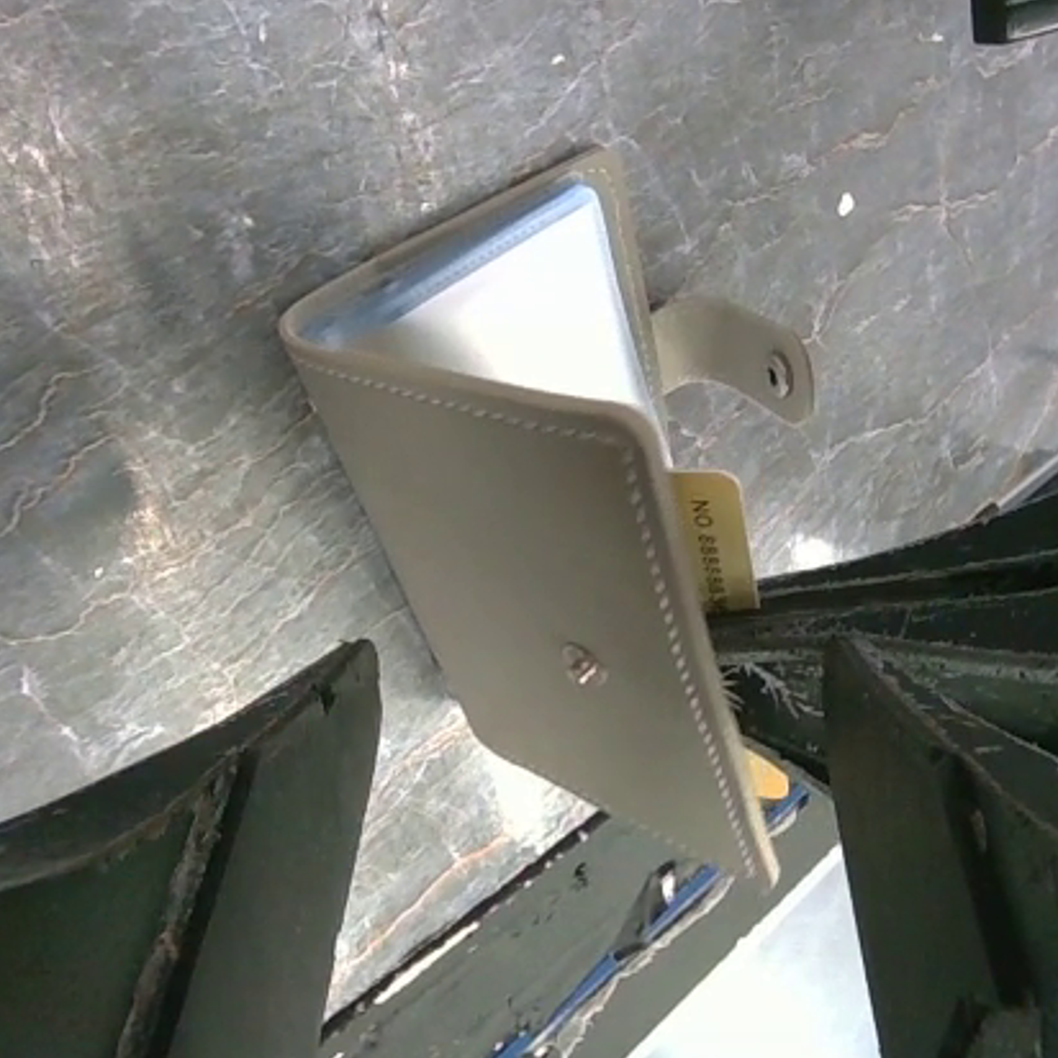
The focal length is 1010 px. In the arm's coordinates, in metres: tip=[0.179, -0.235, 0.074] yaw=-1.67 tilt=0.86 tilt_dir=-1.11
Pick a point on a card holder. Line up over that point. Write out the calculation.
Card holder: at (507, 412)
Where the gripper would land: (534, 629)
Offset right in the picture ≈ -0.010 m
Offset up in the picture ≈ 0.040 m
Picture right, in the arm's axes = (cos(yaw), sin(yaw)) = (cos(-1.67), sin(-1.67)) = (-0.099, -0.995)
Picture up, in the arm's axes = (-sin(yaw), cos(yaw)) = (0.995, -0.099)
Move = offset right × picture right + offset up × picture up = -0.010 × (-0.099, -0.995) + 0.040 × (0.995, -0.099) = (0.041, 0.006) m
Target = tip + move = (0.179, -0.235) + (0.041, 0.006) = (0.220, -0.229) m
Distance to move = √(0.041² + 0.006²) = 0.041 m
Lined up already (within 0.02 m)? 0.041 ≥ 0.02, so no
